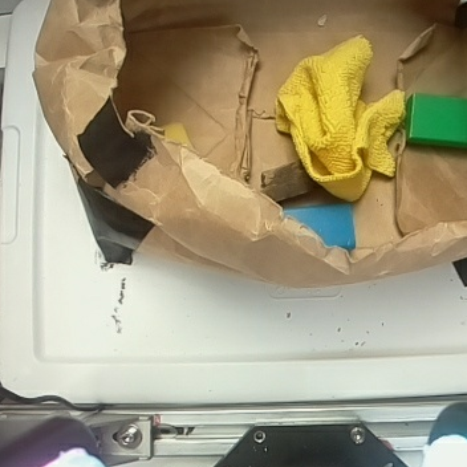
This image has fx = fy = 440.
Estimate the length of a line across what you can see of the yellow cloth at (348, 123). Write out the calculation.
Real size ≈ 8.9 cm
Endpoints: (305, 58), (383, 174)
Size in pixels = √((383 - 305)² + (174 - 58)²) = 140 px
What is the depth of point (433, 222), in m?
0.284
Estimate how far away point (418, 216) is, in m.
0.284
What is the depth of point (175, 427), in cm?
28.2
